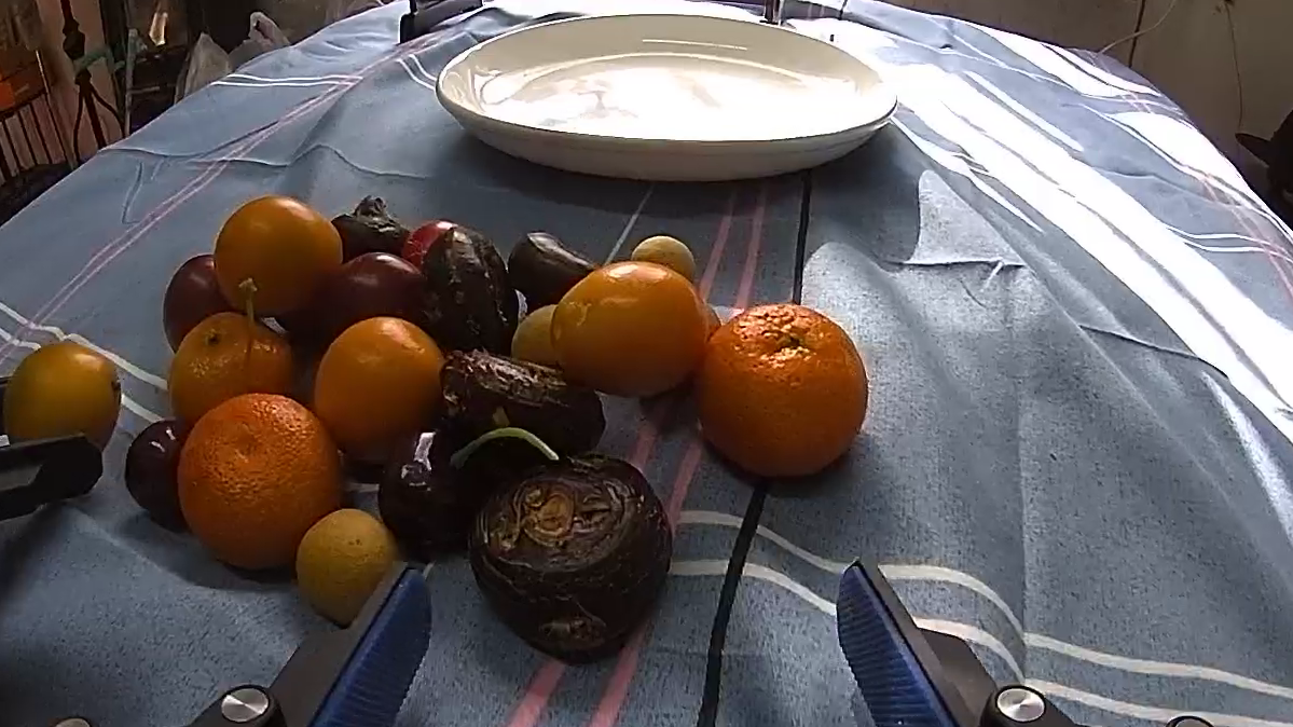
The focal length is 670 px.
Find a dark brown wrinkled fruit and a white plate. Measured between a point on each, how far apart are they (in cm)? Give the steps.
Dark brown wrinkled fruit: pixel (571, 554), depth: about 13.0 cm
White plate: pixel (665, 139), depth: about 25.2 cm
Gap in the image plane: about 13.7 cm
Depth gap = 25.2 - 13.0 = 12.2 cm
Total distance = sqrt(gap in the image plane^2 + depth gap^2) = sqrt(13.7^2 + 12.2^2) = 18.3 cm
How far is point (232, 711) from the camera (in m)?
0.065
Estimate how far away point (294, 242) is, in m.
0.175
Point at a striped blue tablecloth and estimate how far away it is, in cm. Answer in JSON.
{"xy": [1118, 420], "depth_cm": 17.5}
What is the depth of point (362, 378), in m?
0.160
